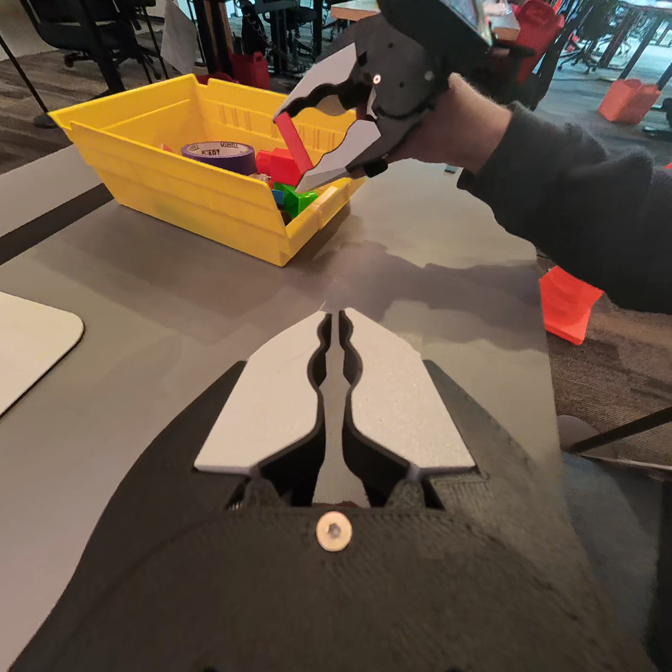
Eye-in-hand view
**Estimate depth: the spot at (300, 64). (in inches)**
Approx. 128 in

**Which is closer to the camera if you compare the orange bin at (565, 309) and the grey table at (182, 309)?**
The grey table

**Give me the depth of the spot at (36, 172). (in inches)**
Approx. 17 in

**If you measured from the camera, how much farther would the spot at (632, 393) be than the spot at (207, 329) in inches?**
Approx. 31 in

